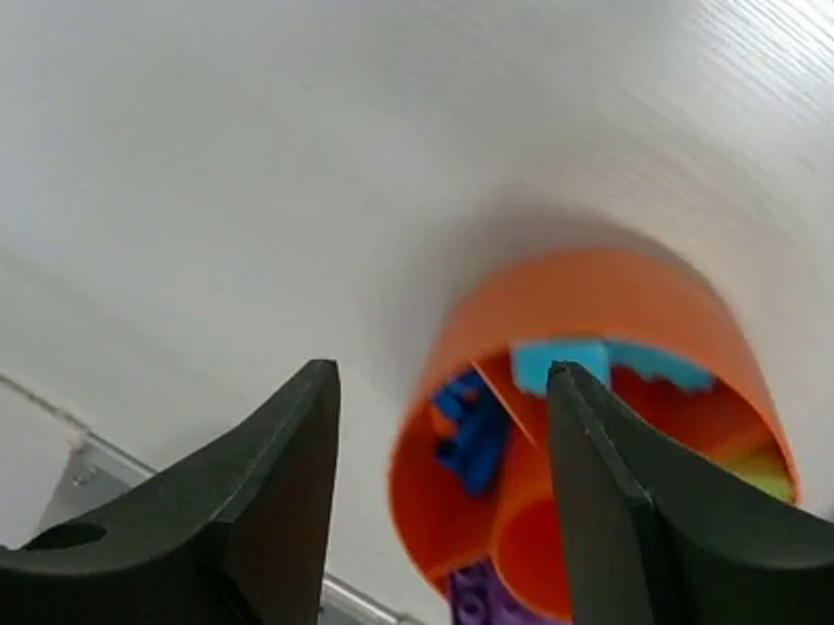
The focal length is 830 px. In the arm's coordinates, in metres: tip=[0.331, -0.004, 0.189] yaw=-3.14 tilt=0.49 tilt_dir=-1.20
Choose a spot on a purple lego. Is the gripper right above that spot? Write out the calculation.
Purple lego: at (490, 621)
Going straight down, the gripper lands at: (538, 116)
Error right in the image ≈ -0.002 m
Error up in the image ≈ -0.169 m
Image right, in the arm's axes = (cos(yaw), sin(yaw)) = (cos(-3.14), sin(-3.14)) = (-1.000, -0.002)
Image up, in the arm's axes = (-sin(yaw), cos(yaw)) = (0.002, -1.000)
Move = error right × image right + error up × image up = -0.002 × (-1.000, -0.002) + (-0.169) × (0.002, -1.000) = (0.002, 0.169) m
New position = tip + move = (0.331, -0.004) + (0.002, 0.169) = (0.333, 0.165) m
Distance to move = √(0.002² + 0.169²) = 0.169 m
Lined up (within 0.02 m)? 0.169 ≥ 0.02, so no
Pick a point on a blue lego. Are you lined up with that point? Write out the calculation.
Blue lego: at (531, 360)
Going straight down, the gripper lands at: (538, 116)
Error right in the image ≈ 0.008 m
Error up in the image ≈ -0.064 m
Image right, in the arm's axes = (cos(yaw), sin(yaw)) = (cos(-3.14), sin(-3.14)) = (-1.000, -0.002)
Image up, in the arm's axes = (-sin(yaw), cos(yaw)) = (0.002, -1.000)
Move = error right × image right + error up × image up = 0.008 × (-1.000, -0.002) + (-0.064) × (0.002, -1.000) = (-0.008, 0.064) m
New position = tip + move = (0.331, -0.004) + (-0.008, 0.064) = (0.323, 0.060) m
Distance to move = √((-0.008)² + 0.064²) = 0.064 m
Lined up (within 0.02 m)? 0.064 ≥ 0.02, so no
